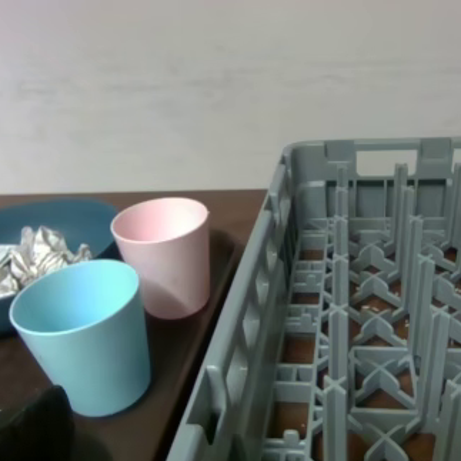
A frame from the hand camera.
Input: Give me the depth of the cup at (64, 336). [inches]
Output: Close to 10.0 inches.
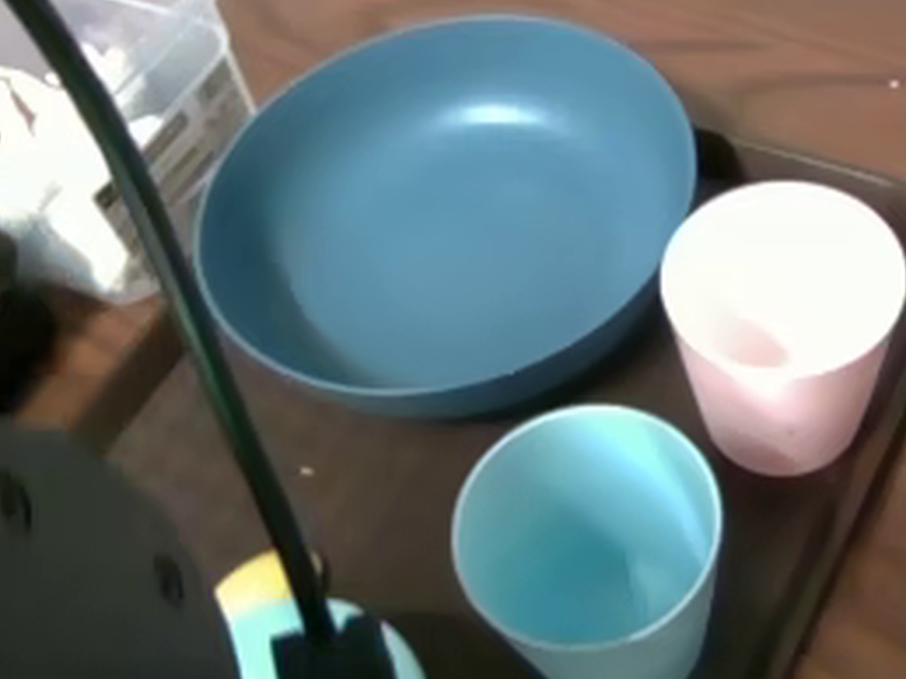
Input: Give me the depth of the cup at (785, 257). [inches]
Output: Close to 15.0 inches.
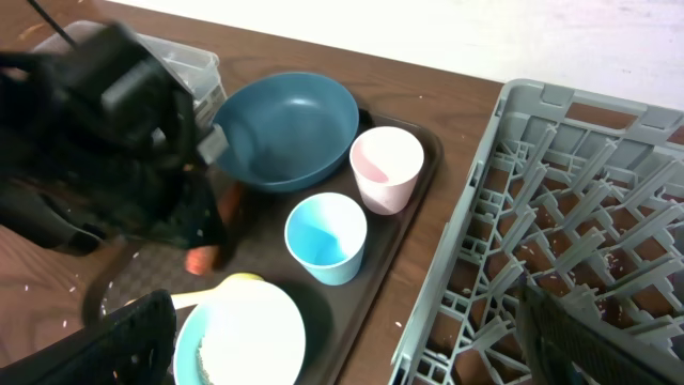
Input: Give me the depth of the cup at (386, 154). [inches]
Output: Close to 15.3 inches.
